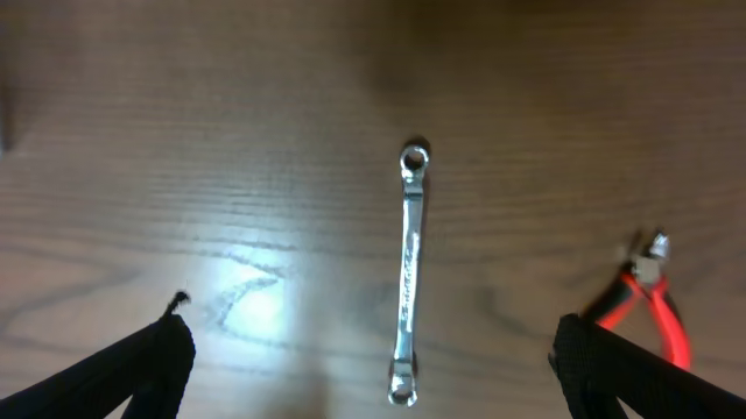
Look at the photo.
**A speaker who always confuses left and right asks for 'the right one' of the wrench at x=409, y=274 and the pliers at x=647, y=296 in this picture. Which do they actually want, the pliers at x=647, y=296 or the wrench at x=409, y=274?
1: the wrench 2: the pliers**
1

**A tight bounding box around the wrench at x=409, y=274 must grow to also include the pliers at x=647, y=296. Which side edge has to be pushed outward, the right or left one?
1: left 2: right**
2

